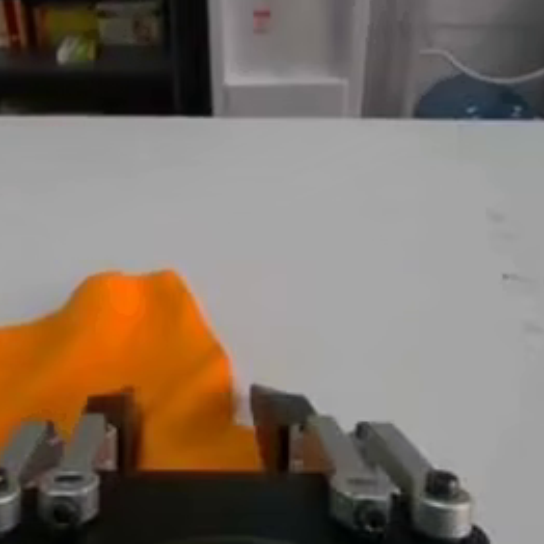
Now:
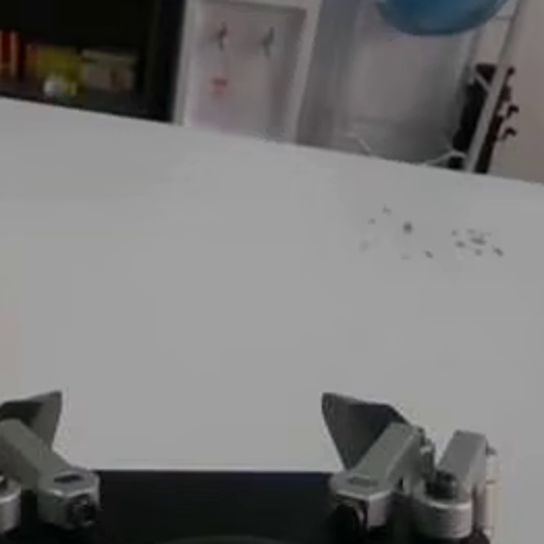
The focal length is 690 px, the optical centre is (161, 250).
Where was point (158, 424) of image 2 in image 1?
out of view
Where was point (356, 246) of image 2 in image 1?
[537, 366]
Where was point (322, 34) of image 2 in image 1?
out of view
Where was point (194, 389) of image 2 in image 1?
out of view
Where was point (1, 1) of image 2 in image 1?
out of view
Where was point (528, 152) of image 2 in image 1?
out of view
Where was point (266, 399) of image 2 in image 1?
out of view
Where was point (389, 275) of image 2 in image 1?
out of view
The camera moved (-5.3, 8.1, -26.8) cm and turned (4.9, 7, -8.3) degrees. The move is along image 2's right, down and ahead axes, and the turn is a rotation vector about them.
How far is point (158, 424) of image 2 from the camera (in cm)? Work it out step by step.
Same point in image 1: out of view, so can't triangulate
Depth by eye ≈ 33.5 cm
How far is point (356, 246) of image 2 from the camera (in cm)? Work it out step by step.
Same point in image 1: (537, 366)
Lens distortion: small
With the camera's turn undone = (537, 366) rotated by (-4.9, -7, 8.3) degrees = (417, 465)
Shift in y = 465 - 246 = 219 px
Pixels from centre = 465 - 250 = 215 px
Depth = (focal length * move down - pixels from centre * move ahead) / shift = (690 * 8.1 - 215 * (-26.8)) / 219 = (5589 - (-5762)) / 219 = 11351 / 219 = 51.8 cm
